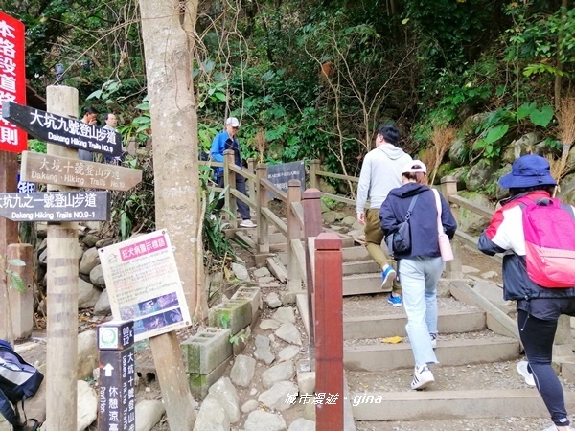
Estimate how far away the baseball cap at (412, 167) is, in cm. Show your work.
Edges: (402, 168), (426, 168)
Real size ≈ 17.3 cm
Size in the image = 426 − 402 = 24 px
Focal length ≈ 430 px
Depth = focal length × real size / size in the image = 430 × 17.3 / 24 = 310.0 cm
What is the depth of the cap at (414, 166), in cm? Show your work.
Edges: (402, 168), (426, 169)
Real size ≈ 17.5 cm
Size in the image = √((426 − 402)² + (169 − 168)²) = 24 px
Depth = focal length × real size / size in the image = 430 × 17.5 / 24 = 313.5 cm
